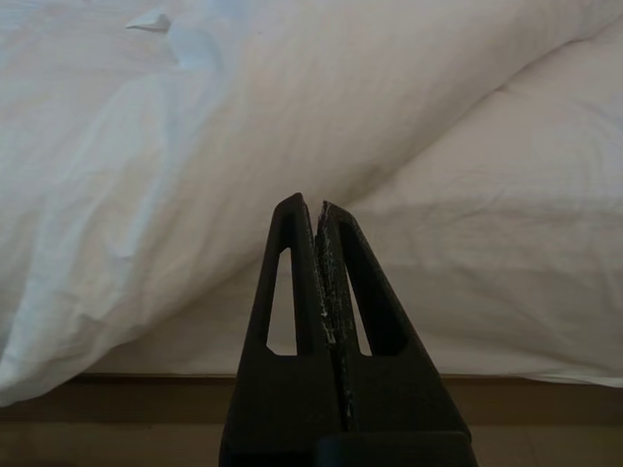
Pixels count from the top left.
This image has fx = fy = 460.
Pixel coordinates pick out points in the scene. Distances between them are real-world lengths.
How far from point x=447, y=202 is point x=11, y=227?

Approx. 34.9 cm

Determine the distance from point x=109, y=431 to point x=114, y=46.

Approx. 64.1 cm

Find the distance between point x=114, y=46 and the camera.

Approx. 45.9 cm

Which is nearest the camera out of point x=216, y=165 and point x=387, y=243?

Point x=216, y=165

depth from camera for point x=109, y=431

Approx. 77.6 cm

